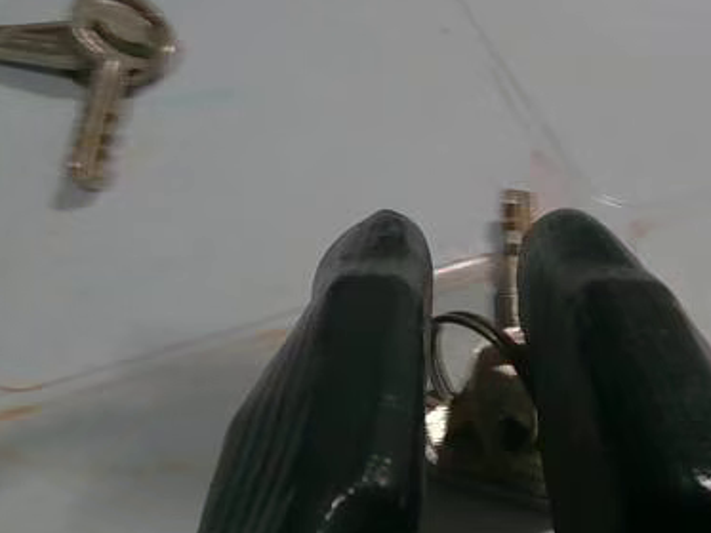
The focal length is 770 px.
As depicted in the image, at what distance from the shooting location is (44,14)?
0.576 ft

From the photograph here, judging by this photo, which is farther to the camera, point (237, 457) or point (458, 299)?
point (458, 299)

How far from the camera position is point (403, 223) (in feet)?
0.327

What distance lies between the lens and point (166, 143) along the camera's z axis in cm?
15.0

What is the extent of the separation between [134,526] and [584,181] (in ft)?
0.339

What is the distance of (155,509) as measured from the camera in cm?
10.2

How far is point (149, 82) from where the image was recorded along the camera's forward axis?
0.530 ft

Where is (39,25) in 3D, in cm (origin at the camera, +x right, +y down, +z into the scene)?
(-6.7, -5.1, 16.5)

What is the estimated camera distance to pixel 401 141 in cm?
15.7

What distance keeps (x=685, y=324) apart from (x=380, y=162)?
89mm

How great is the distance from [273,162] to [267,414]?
0.279 ft

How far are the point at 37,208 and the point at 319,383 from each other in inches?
3.43

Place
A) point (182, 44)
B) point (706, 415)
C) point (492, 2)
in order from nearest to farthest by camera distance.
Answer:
point (706, 415), point (182, 44), point (492, 2)

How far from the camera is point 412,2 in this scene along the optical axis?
19.8 centimetres

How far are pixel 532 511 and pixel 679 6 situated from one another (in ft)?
0.559

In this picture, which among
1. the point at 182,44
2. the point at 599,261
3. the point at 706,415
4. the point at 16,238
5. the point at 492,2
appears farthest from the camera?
the point at 492,2

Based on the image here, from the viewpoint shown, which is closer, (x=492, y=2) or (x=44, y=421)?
(x=44, y=421)

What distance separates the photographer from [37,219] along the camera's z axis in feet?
0.440

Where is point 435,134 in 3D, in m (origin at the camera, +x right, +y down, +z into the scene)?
(0.017, -0.028, 0.160)

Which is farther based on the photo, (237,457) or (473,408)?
(473,408)

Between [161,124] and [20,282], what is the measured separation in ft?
0.143

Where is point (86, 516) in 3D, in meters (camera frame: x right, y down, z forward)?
(-0.033, 0.031, 0.101)

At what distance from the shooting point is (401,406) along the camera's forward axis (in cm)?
6.6
